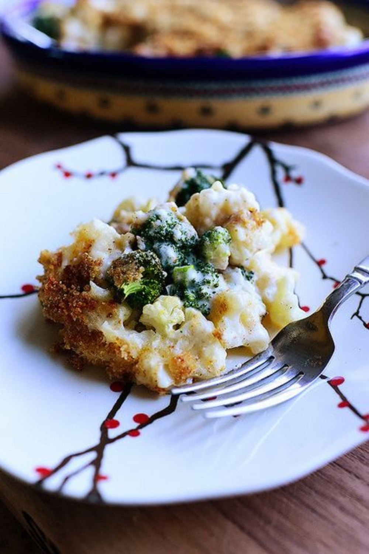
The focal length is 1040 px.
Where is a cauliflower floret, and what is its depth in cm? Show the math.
Pixel: (182, 353)
Edges: (136, 376), (216, 337)
Size in pixels = sqrt((216 - 136)^2 + (376 - 337)^2) = 89 px
Real size: about 3.9 cm
Depth = focal length * real size / size in pixels = 1040 * 3.9 / 89 = 45.6 cm
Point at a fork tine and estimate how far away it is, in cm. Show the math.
Pixel: (241, 382)
Edges: (183, 401), (287, 365)
Size in pixels = sqrt((287 - 183)^2 + (401 - 365)^2) = 110 px
Real size: about 4.7 cm
Depth = focal length * real size / size in pixels = 1040 * 4.7 / 110 = 44.4 cm
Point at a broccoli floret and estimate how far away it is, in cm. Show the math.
Pixel: (167, 237)
Edges: (145, 220), (189, 254)
Size in pixels = sqrt((189 - 145)^2 + (254 - 220)^2) = 56 px
Real size: about 2.6 cm
Depth = focal length * real size / size in pixels = 1040 * 2.6 / 56 = 48.3 cm
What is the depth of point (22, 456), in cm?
40.5
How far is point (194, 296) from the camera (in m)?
0.47
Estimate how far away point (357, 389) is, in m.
0.44
